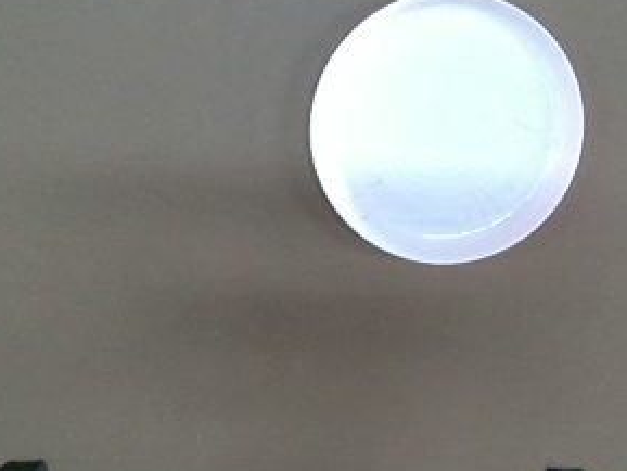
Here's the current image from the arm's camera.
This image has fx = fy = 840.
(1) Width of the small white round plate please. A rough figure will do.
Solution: around 19 cm
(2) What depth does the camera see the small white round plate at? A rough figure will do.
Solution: around 58 cm
